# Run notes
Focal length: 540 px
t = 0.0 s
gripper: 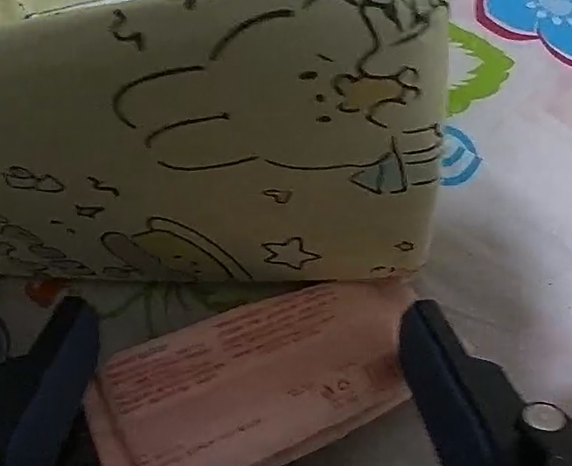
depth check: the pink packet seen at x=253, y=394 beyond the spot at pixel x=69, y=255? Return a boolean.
False
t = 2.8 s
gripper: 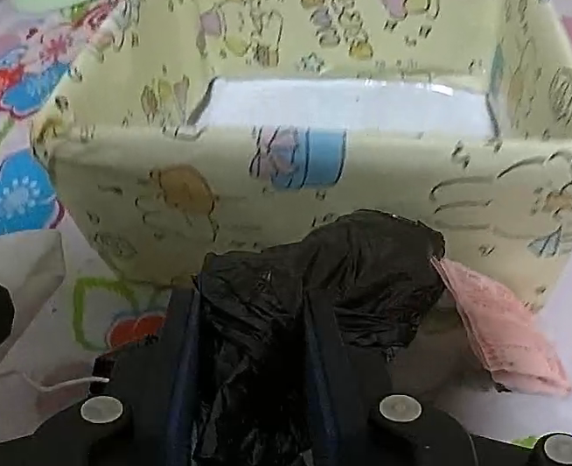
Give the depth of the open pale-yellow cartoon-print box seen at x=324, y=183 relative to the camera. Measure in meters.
~0.162 m.
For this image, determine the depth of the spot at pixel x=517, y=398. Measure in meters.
~0.193 m.
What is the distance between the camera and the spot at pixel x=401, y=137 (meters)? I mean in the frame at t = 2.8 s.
~0.149 m.
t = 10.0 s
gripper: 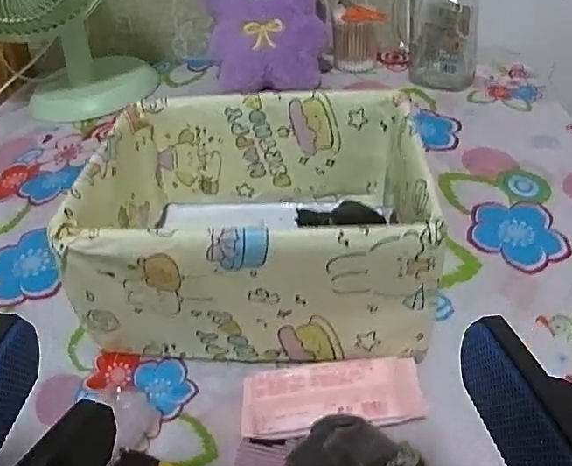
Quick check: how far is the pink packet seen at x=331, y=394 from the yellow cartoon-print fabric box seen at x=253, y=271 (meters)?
~0.077 m.
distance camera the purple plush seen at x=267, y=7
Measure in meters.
~0.563 m.
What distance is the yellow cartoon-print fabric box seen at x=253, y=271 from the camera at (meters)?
~0.253 m.
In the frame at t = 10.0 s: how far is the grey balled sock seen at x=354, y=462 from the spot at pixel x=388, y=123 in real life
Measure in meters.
~0.235 m.
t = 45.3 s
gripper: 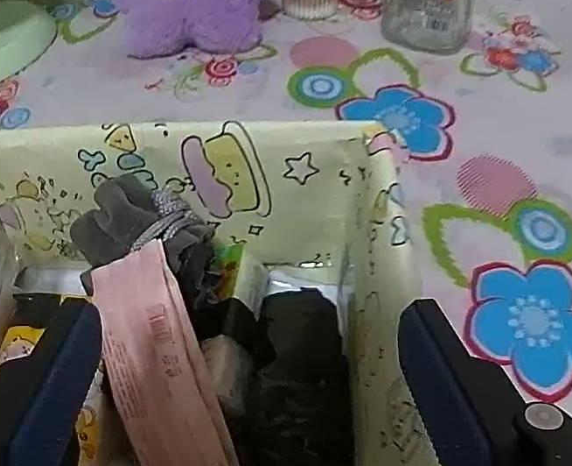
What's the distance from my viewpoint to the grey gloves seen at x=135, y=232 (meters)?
~0.190 m.
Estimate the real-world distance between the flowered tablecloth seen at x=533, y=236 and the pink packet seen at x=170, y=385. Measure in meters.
~0.222 m.
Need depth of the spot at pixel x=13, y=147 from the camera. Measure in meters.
~0.205 m.
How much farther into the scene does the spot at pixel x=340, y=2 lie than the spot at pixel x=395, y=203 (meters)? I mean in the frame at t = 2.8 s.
~0.099 m.
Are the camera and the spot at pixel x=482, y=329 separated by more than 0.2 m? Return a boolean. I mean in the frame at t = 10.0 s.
False
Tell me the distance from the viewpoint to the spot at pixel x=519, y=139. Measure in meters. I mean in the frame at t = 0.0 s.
~0.167 m.
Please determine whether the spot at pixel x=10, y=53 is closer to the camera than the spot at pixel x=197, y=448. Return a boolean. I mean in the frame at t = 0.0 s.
True
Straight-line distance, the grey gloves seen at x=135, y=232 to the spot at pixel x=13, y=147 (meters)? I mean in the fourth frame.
~0.071 m.
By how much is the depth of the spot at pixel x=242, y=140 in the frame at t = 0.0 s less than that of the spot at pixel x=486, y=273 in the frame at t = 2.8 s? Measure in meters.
0.091 m.
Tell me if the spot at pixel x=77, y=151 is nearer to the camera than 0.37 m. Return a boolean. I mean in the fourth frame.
True
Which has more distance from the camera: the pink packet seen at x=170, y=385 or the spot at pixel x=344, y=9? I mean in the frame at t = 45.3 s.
The spot at pixel x=344, y=9.
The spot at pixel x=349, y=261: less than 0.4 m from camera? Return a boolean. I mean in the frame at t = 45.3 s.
True
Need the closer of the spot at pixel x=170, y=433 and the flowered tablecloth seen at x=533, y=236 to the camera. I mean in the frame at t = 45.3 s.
The spot at pixel x=170, y=433.
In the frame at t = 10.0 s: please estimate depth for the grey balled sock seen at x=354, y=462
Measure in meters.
~0.201 m.
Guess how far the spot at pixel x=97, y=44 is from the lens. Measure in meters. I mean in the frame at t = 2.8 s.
~0.209 m.
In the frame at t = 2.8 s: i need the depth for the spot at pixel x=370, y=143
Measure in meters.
~0.150 m.
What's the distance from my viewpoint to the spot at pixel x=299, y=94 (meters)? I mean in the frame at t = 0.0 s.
~0.084 m.
